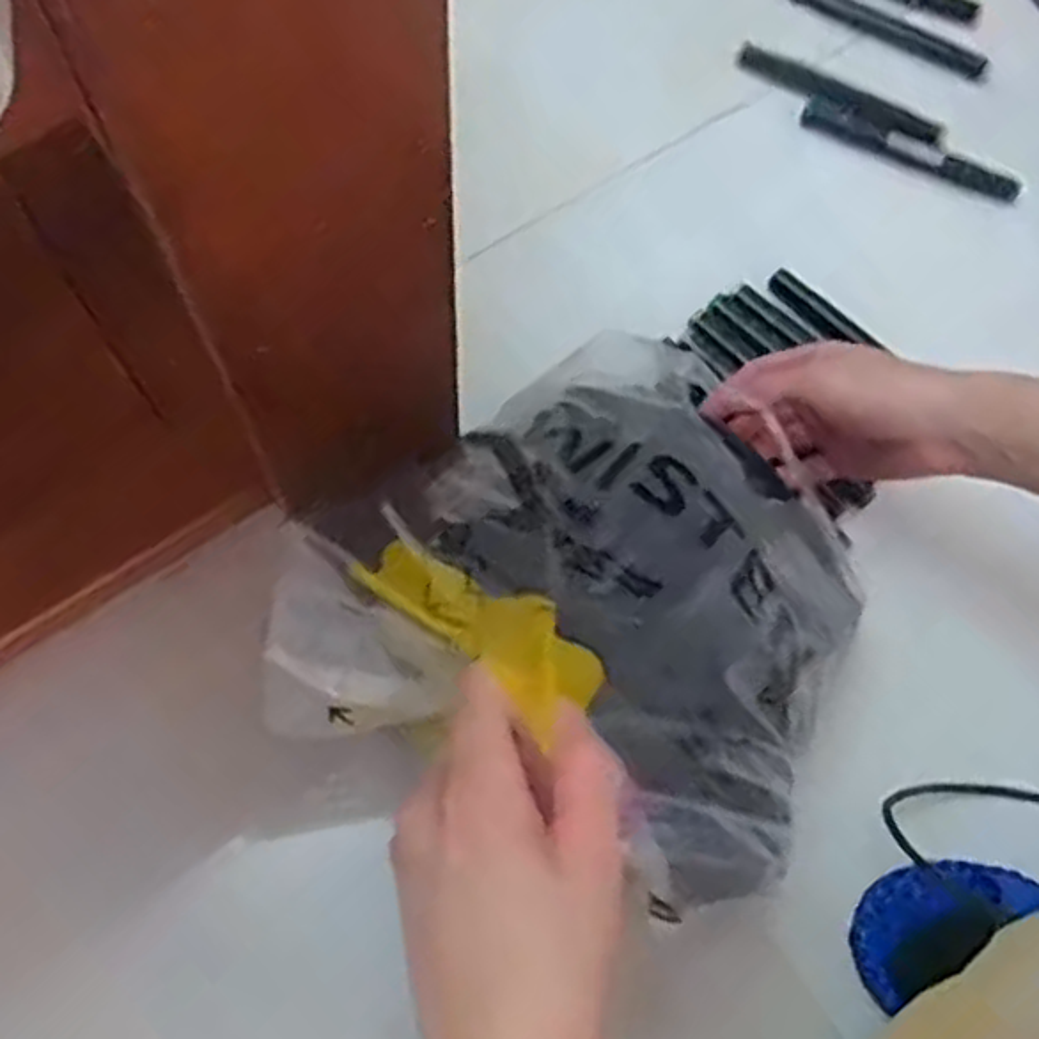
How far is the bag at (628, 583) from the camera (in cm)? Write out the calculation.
Opposite edges: (294, 529), (797, 767)
Actual span across the line of sight ≈ 23.8 cm
Span in pixels = sqrt((797 - 294)^2 + (767 - 529)^2) = 556 px
Focal length ≈ 1100 px
Distance = focal length * actual span / span in pixels = 1100 * 23.8 / 556 = 47.1 cm
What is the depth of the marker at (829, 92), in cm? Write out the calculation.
Opposite edges: (738, 52), (941, 137)
Actual span across the line of sight ≈ 15.1 cm
Span in pixels = sqrt((941 - 738)^2 + (137 - 52)^2) = 220 px
Distance = focal length * actual span / span in pixels = 1100 * 15.1 / 220 = 75.5 cm
